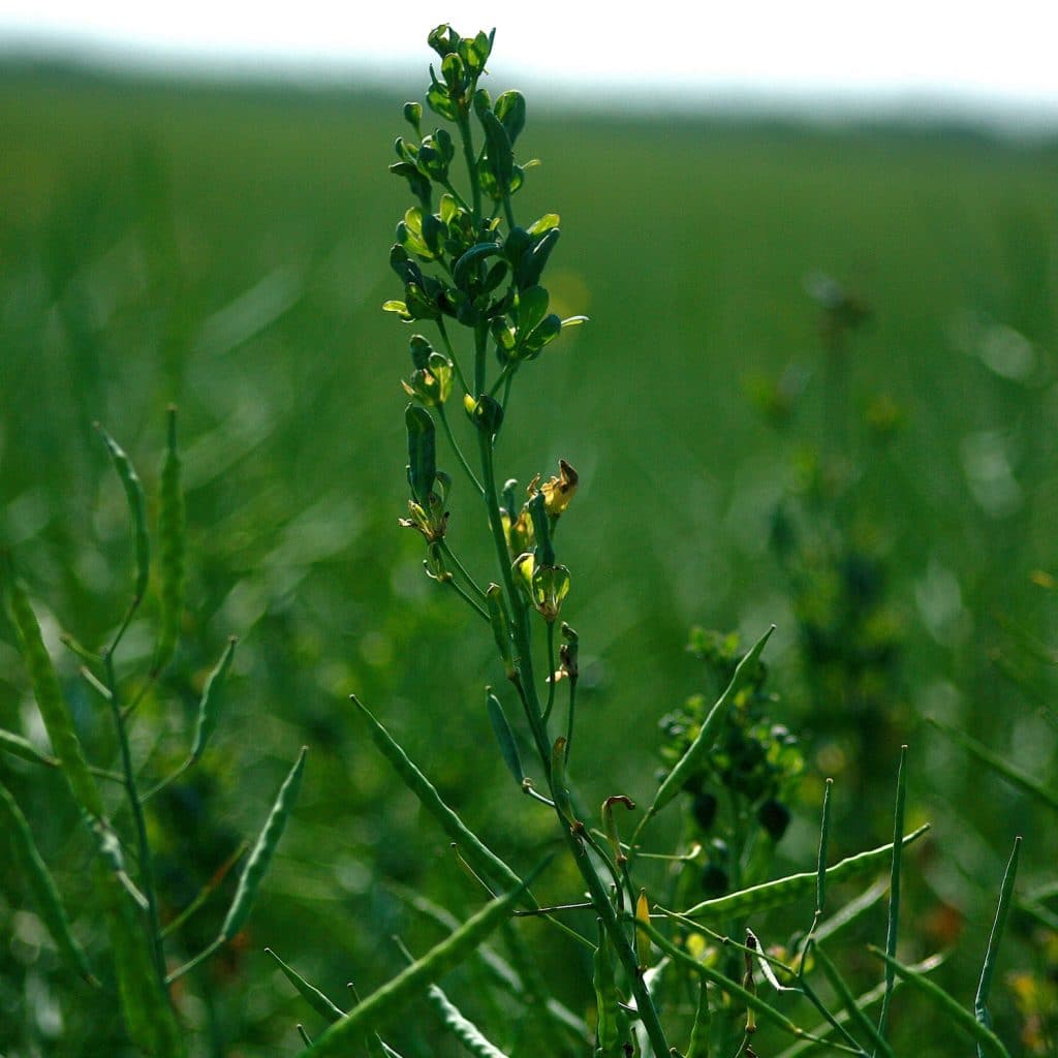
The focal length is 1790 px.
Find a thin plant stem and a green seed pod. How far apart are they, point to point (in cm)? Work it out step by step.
Thin plant stem: at (135, 820), depth ≈ 41.7 cm
Green seed pod: at (169, 550), depth ≈ 43.9 cm
Gap across the image ≈ 6.3 cm
Depth gap = 43.9 - 41.7 = 2.2 cm
Distance = sqrt(gap across the image^2 + depth gap^2) = sqrt(6.3^2 + 2.2^2) = 6.7 cm
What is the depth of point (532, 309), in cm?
41.3
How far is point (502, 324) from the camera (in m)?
0.416
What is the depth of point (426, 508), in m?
0.409
